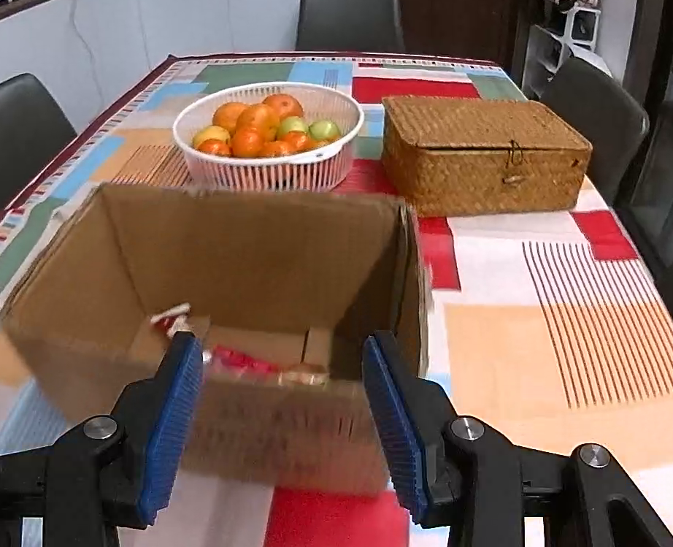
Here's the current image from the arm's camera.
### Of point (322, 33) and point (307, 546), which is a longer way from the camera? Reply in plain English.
Point (322, 33) is deeper.

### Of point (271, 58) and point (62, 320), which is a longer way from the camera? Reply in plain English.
Point (271, 58) is deeper.

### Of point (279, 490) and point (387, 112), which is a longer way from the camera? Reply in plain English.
Point (387, 112) is deeper.

